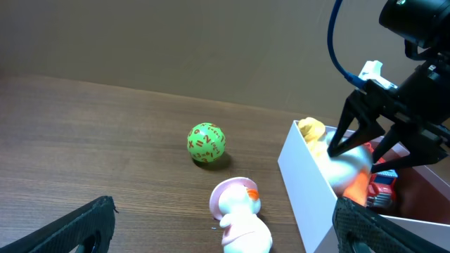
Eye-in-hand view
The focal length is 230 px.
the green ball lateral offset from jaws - Left by 29mm
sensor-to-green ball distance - 352mm
